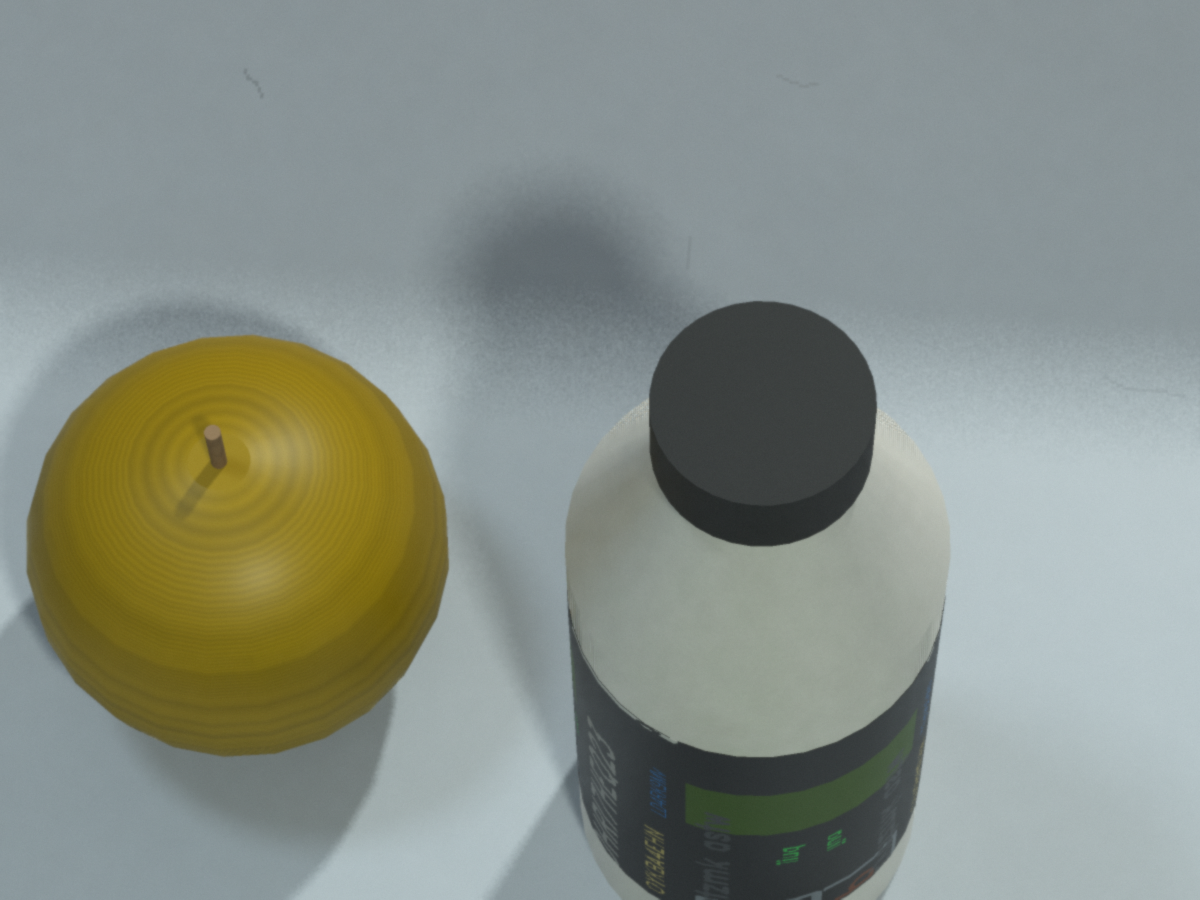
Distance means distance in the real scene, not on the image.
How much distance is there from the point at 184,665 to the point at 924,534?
125 millimetres

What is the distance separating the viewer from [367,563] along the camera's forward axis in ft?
2.114

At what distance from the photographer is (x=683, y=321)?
0.720m

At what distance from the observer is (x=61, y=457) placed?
65.4 centimetres

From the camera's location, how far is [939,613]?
593 mm

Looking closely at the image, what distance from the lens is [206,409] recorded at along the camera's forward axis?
64.6 cm

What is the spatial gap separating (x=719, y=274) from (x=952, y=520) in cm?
6.1

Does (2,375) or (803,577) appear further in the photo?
(2,375)

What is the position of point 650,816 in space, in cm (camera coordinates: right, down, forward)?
(0.8, 5.5, 62.8)

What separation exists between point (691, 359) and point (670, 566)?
0.102 ft

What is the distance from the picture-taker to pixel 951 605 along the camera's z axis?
69.6cm

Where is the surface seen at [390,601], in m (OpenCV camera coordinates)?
(-0.032, 0.023, 0.649)

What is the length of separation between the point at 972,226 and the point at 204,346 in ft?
0.475

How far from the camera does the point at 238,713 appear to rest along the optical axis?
2.125 feet

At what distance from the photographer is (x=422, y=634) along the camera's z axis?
2.175 feet

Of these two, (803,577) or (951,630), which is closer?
(803,577)

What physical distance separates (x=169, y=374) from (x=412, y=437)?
1.56 inches

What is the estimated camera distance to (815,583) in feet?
1.859

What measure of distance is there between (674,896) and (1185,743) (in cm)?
9.2

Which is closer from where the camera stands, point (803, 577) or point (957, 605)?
point (803, 577)

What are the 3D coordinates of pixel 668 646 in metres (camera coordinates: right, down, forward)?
(0.009, 0.027, 0.576)
